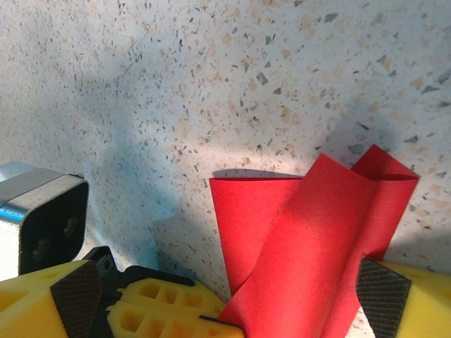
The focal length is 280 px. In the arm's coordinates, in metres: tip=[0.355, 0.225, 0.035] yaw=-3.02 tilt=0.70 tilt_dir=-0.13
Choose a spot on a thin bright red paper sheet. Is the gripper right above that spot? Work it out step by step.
Thin bright red paper sheet: pixel (297, 235)
Going straight down, the gripper lands at: (263, 247)
Error right in the image ≈ 0.014 m
Error up in the image ≈ 0.011 m
Image right, in the arm's axes = (cos(yaw), sin(yaw)) = (cos(-3.02), sin(-3.02)) = (-0.993, -0.121)
Image up, in the arm's axes = (-sin(yaw), cos(yaw)) = (0.121, -0.993)
Move = error right × image right + error up × image up = 0.014 × (-0.993, -0.121) + 0.011 × (0.121, -0.993) = (-0.013, -0.013) m
Goal = tip + move = (0.355, 0.225) + (-0.013, -0.013) = (0.342, 0.212) m
Distance to move = √((-0.013)² + (-0.013)²) = 0.018 m
Lined up (within 0.02 m)? 0.018 < 0.02, so yes
